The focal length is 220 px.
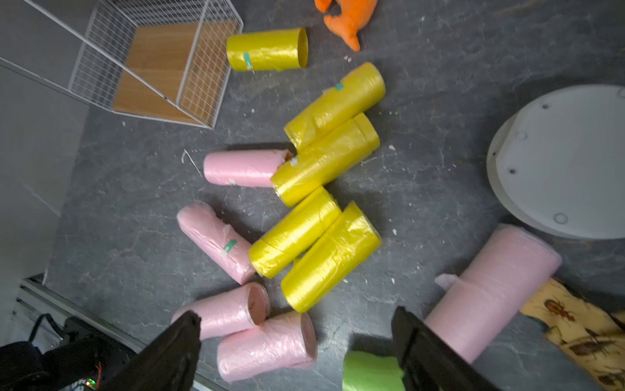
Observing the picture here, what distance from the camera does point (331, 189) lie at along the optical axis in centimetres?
31.6

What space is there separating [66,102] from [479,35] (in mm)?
877

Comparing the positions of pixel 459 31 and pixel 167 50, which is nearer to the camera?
pixel 459 31

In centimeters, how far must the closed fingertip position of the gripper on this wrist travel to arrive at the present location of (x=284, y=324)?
20.4

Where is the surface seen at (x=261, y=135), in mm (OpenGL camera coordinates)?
(-67, 96, -368)

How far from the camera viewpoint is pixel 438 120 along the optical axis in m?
0.284

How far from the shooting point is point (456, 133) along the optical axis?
0.904 ft

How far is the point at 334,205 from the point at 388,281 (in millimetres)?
113

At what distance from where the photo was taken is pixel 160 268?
0.396m

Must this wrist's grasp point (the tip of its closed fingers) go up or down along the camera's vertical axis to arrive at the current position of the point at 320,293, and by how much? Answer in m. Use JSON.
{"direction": "down", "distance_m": 0.055}

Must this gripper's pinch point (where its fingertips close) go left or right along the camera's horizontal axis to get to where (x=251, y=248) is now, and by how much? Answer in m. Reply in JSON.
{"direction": "left", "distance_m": 0.068}

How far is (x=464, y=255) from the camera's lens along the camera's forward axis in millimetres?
255

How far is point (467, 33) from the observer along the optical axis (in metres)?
0.288

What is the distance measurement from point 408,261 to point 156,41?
2.055ft

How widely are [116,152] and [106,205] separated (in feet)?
0.354

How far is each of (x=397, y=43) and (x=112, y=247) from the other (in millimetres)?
618

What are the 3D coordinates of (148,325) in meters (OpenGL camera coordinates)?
(-0.269, -0.212, -0.386)

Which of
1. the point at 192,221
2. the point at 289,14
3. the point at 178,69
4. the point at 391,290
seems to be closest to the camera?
the point at 391,290

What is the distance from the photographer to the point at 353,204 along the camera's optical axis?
0.874ft

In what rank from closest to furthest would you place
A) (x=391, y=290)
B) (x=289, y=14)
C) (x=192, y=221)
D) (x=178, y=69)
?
(x=391, y=290)
(x=192, y=221)
(x=289, y=14)
(x=178, y=69)

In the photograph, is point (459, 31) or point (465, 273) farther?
point (459, 31)

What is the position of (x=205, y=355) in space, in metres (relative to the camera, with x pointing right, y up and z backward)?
(-0.150, -0.234, -0.344)

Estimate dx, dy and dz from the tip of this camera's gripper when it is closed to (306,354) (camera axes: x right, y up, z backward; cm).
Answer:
(0.6, -12.0, -15.8)

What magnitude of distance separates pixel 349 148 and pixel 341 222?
0.279ft

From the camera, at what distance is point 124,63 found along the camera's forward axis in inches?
19.69

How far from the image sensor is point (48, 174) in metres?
0.545
